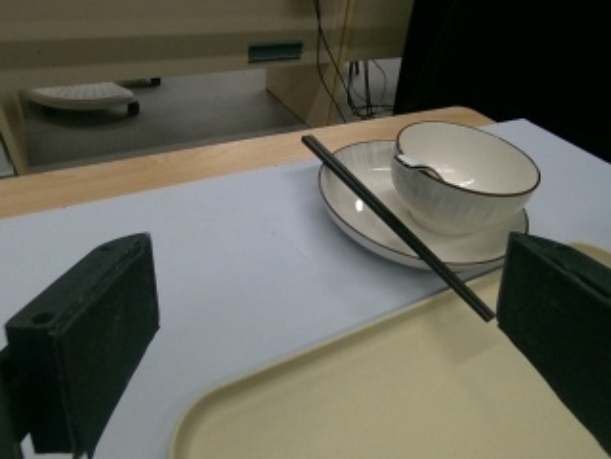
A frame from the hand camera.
Does a rightward nudge carry the white plate at (x=468, y=251) toward the centre or away from the centre of the image? Format: JSON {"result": "away from the centre"}
Poking the white plate at (x=468, y=251) so it moves toward the image's vertical centre line: right or left side? Format: JSON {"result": "right"}
